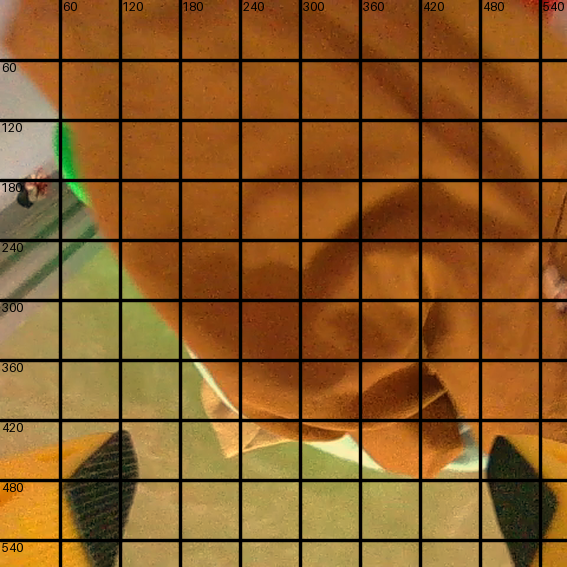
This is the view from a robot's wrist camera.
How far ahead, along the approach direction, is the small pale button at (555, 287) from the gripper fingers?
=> 130mm
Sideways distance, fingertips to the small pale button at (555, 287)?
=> right: 118mm
